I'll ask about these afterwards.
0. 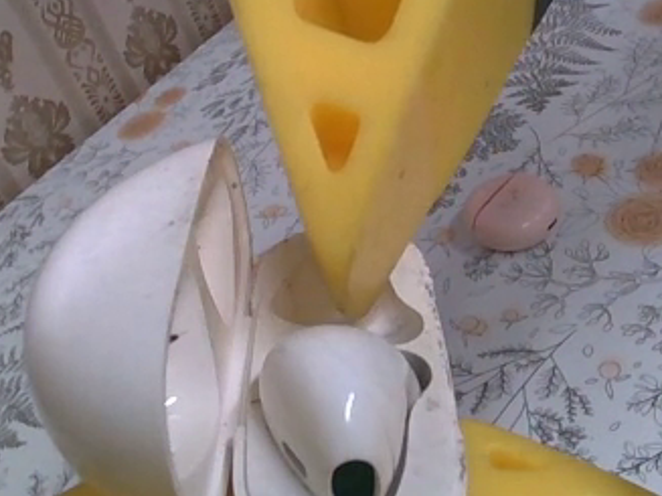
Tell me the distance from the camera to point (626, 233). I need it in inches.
15.7

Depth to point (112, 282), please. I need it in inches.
2.6

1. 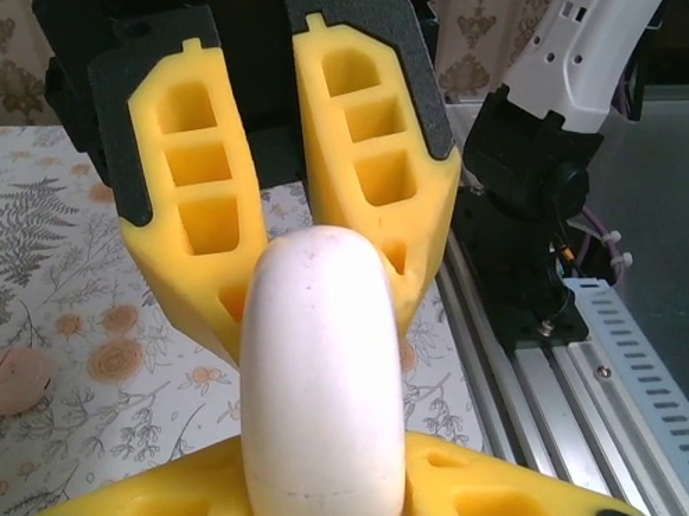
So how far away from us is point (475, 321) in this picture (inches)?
17.4

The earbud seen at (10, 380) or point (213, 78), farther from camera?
earbud seen at (10, 380)

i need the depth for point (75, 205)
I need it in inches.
20.4

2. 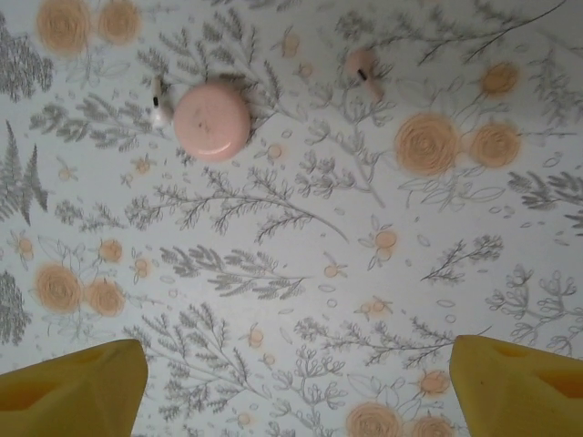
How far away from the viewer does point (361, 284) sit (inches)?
9.5

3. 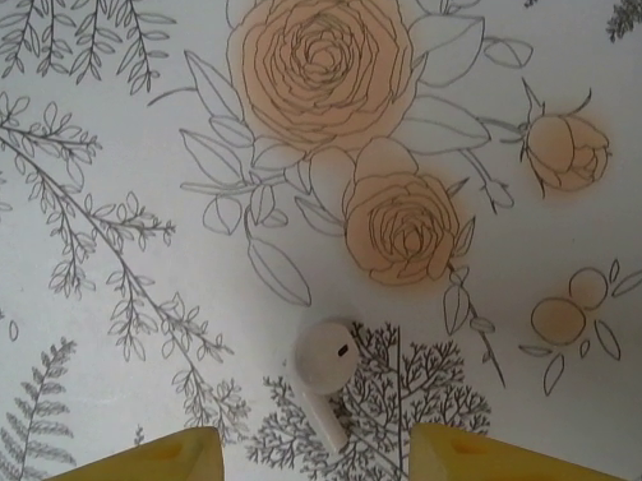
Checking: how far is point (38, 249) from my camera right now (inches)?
4.8

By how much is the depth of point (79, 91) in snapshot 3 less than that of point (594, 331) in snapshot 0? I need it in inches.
9.6

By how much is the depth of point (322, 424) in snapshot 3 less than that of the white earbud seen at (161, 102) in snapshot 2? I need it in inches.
4.4

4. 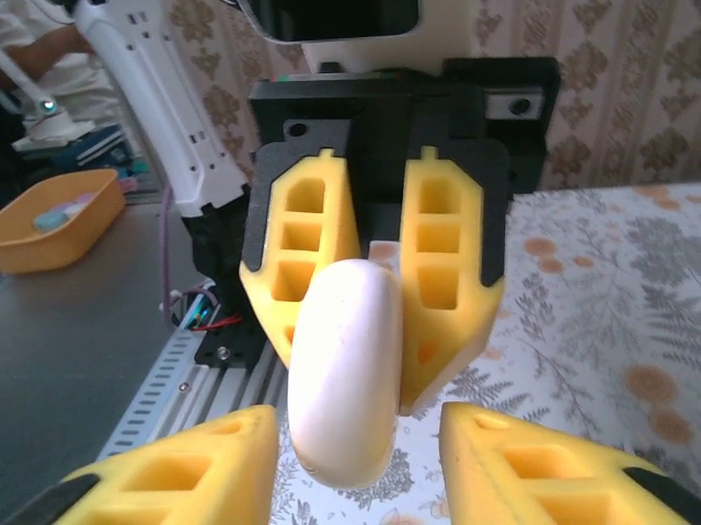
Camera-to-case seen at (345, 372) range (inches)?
3.1

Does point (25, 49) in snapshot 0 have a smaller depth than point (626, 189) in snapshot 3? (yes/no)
no

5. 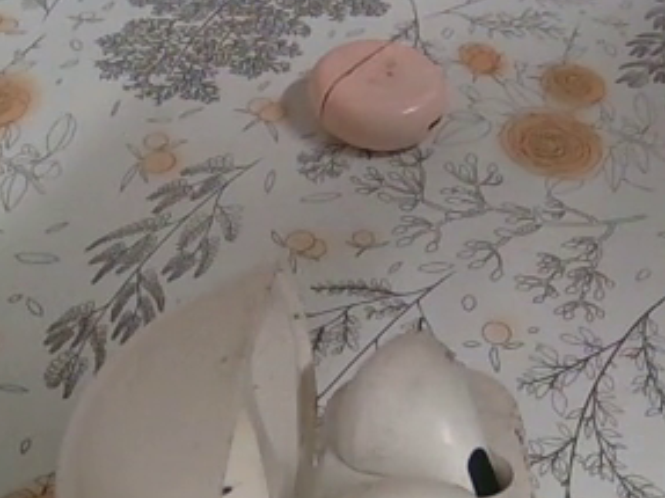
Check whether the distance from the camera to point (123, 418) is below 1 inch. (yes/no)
no

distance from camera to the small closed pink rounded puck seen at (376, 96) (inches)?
12.5

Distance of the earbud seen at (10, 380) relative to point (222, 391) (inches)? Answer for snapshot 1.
5.7

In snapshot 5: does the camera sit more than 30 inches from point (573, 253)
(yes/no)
no

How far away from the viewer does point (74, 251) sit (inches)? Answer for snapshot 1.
18.6

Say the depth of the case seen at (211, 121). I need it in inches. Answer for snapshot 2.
8.6

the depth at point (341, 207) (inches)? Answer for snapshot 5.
12.0

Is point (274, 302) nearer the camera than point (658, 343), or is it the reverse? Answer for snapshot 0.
point (274, 302)

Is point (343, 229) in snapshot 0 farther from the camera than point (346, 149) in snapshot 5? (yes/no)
no

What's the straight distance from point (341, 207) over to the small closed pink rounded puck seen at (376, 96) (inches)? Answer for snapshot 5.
1.7

